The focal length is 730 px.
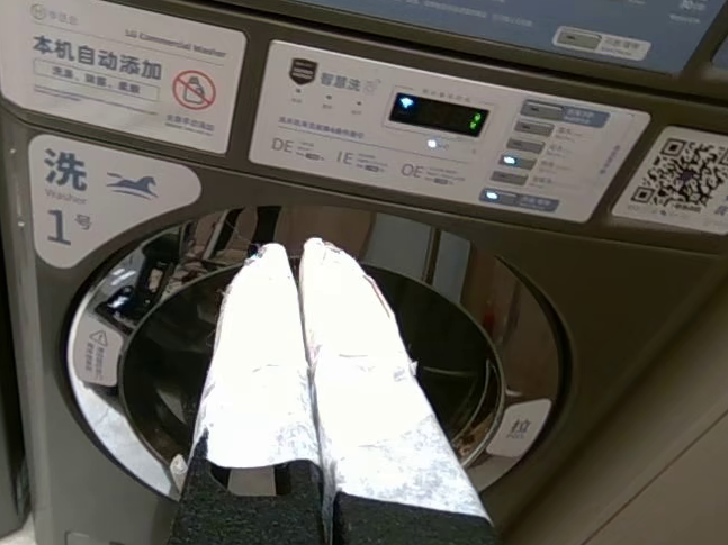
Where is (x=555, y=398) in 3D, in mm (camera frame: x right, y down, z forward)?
(200, 136, 829)

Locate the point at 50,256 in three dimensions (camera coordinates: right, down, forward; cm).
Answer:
(-29.7, -1.6, 66.2)

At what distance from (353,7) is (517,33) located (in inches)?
4.35

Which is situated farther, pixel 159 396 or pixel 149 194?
pixel 159 396

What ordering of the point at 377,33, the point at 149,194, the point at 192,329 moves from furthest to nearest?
1. the point at 192,329
2. the point at 149,194
3. the point at 377,33

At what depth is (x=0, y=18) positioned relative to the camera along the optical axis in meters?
0.516

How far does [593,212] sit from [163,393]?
471mm

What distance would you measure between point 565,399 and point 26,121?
61.3 cm

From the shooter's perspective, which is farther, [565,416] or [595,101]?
[565,416]

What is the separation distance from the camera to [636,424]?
0.896 m

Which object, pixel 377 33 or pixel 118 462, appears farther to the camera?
pixel 118 462

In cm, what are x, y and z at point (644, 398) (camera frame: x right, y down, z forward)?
(30.3, 14.0, 87.0)

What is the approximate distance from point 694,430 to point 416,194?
0.462 metres

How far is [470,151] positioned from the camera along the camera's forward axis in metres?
0.583

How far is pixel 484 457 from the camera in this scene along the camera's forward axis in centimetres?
88.2

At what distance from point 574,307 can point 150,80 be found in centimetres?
43.7

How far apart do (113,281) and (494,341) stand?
38.0 centimetres

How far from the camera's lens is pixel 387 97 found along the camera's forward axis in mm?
548

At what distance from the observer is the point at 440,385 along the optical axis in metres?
0.806

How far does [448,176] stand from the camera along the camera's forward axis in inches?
23.57

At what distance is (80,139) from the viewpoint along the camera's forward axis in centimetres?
57.4

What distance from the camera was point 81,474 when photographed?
0.912m

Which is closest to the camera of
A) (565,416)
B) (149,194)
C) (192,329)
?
(149,194)
